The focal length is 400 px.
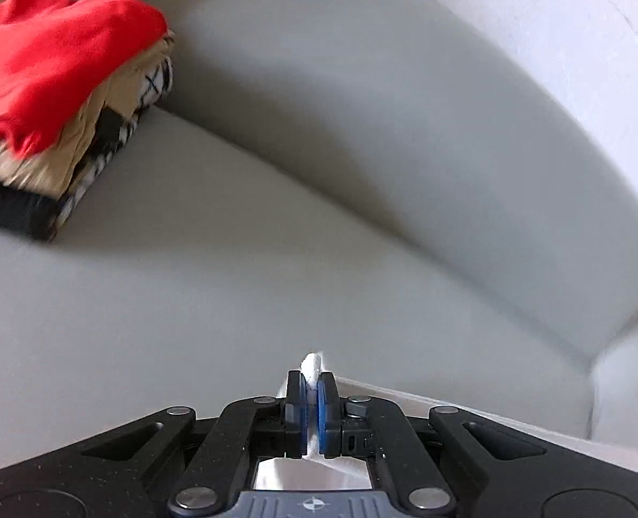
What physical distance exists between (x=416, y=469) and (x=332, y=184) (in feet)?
1.449

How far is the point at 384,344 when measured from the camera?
0.331 m

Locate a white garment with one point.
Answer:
[496,420]

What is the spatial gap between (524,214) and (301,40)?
0.367 meters

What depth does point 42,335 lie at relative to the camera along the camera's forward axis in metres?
0.197

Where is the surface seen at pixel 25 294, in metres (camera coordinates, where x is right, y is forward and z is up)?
(-0.191, 0.206, -0.020)

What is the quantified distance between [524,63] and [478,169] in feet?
0.682

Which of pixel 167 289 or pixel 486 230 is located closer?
pixel 167 289

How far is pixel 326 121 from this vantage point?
0.462 metres

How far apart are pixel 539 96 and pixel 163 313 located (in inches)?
20.32

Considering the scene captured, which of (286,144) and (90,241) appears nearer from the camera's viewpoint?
(90,241)

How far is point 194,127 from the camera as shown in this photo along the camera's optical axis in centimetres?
41.0

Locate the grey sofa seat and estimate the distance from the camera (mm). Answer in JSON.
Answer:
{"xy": [148, 297], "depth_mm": 254}

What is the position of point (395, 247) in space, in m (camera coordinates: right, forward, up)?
(0.085, 0.433, 0.013)

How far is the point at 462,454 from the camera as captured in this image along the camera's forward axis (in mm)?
71

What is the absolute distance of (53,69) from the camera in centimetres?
20.6

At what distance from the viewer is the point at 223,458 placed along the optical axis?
0.228 ft

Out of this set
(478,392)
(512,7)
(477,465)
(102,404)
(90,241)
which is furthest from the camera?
(512,7)

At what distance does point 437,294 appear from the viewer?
41.4cm
